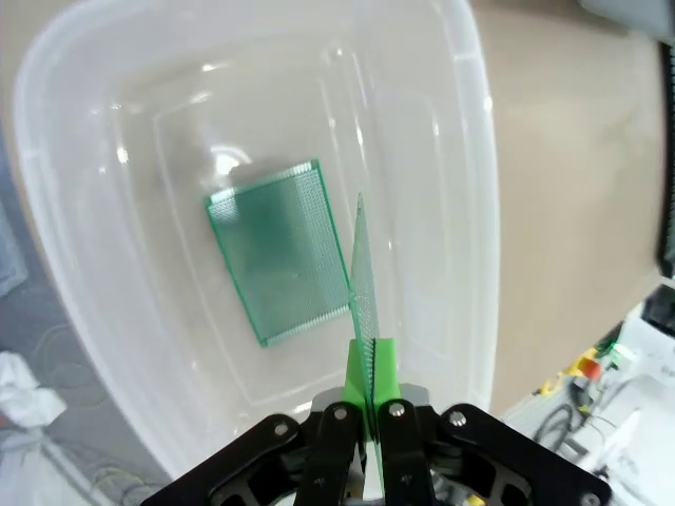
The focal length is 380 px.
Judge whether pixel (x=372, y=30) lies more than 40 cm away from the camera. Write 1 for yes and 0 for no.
0

